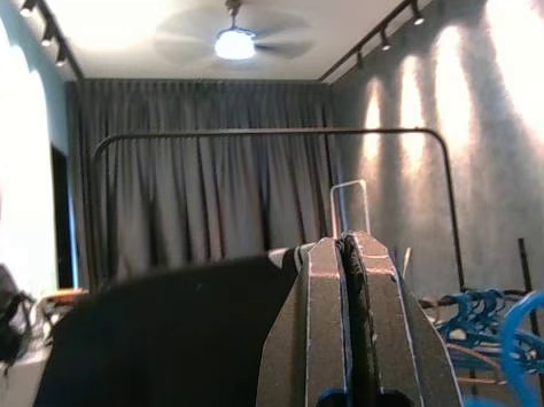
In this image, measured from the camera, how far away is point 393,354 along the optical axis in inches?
2.69

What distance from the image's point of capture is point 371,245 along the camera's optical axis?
0.303 ft

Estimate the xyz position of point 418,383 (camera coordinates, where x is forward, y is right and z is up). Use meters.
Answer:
(0.065, 0.021, -0.026)

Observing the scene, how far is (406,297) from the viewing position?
78 mm

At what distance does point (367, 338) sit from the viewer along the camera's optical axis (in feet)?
0.237

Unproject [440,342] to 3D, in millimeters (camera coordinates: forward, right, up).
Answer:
(72, 27, -22)

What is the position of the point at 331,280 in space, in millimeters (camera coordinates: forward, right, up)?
(82, 11, -14)

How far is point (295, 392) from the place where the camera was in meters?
0.066

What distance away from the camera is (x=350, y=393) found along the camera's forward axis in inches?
2.65

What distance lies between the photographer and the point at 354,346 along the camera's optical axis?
0.075 meters

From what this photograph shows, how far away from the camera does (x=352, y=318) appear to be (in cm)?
7.9

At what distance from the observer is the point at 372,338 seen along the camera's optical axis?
0.071m
